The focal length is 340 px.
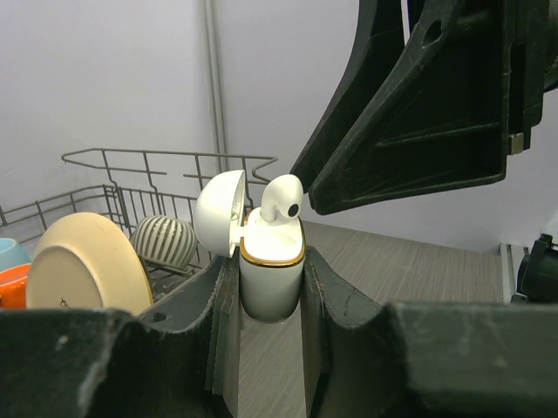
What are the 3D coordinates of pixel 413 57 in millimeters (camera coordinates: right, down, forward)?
(50, -58, 127)

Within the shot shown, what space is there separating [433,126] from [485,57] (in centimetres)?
3.0

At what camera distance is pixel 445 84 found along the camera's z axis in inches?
5.21

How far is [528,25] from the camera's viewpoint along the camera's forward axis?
12.4 cm

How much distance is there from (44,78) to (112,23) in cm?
18.4

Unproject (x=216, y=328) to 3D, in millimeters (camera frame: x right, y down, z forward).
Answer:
(-14, 26, 75)

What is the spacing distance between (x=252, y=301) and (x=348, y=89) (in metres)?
0.117

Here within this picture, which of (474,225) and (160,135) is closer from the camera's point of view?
(474,225)

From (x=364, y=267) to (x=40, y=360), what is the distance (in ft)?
2.153

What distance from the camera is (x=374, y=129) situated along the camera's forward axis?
13.8 centimetres

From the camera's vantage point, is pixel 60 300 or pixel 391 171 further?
pixel 60 300

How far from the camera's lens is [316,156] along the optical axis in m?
0.183

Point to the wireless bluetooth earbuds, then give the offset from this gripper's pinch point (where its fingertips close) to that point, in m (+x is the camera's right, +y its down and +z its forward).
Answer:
[281,198], offset (0.004, -0.023, -0.020)

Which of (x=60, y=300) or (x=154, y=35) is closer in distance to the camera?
(x=60, y=300)

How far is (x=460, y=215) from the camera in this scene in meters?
0.726

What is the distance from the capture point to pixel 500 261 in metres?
0.656

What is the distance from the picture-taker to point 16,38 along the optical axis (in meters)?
0.549

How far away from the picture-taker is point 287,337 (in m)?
0.486

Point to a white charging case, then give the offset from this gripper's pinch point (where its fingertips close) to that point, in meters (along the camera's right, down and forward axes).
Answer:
(271, 271), offset (0.001, 0.001, -0.041)
